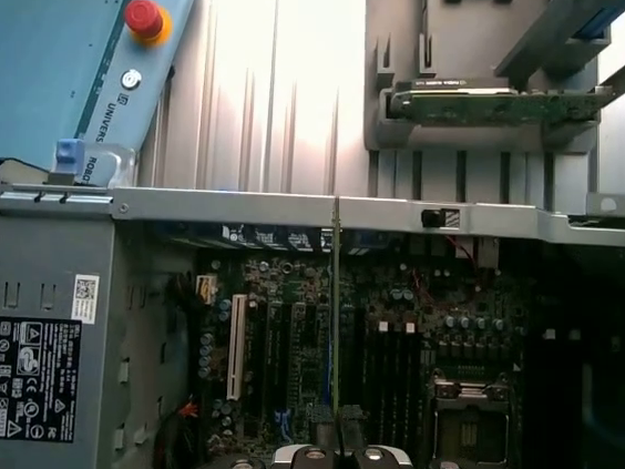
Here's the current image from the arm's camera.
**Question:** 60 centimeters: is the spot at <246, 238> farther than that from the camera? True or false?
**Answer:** false

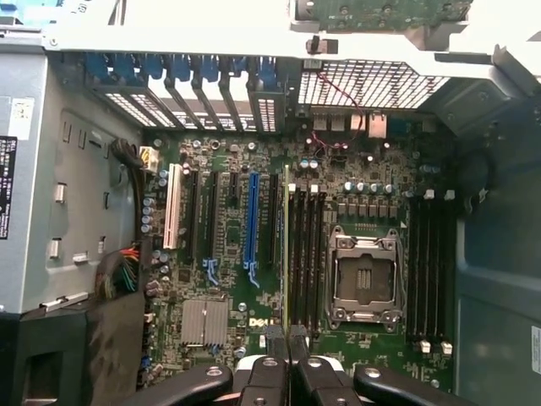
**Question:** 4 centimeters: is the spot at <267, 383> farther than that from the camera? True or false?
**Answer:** true

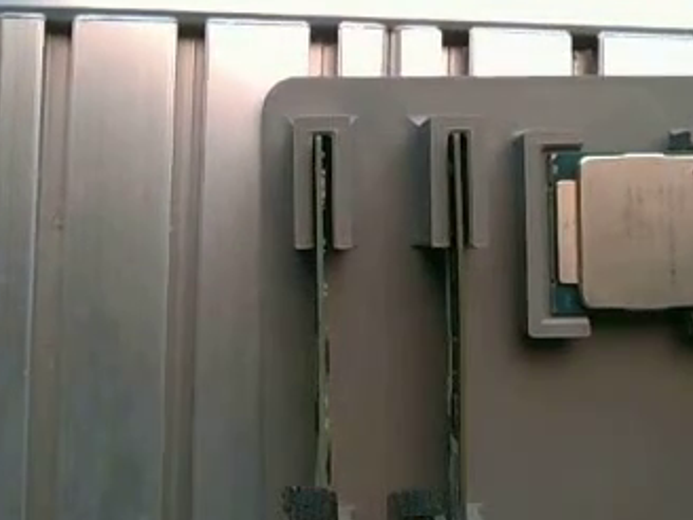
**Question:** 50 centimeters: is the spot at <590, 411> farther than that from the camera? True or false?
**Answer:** false

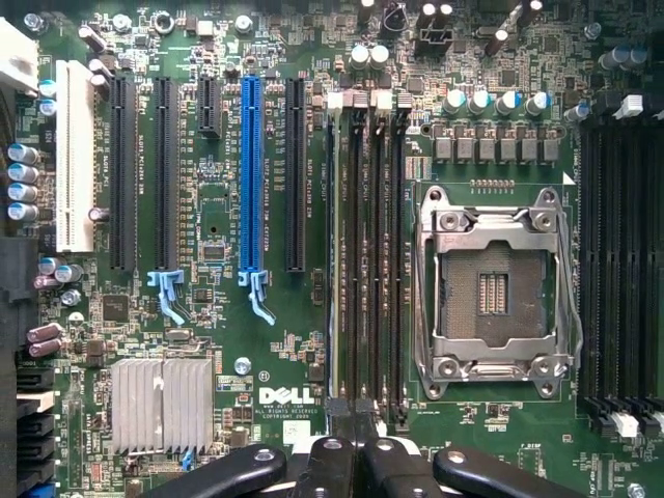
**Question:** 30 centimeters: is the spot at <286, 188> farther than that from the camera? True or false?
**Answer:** false

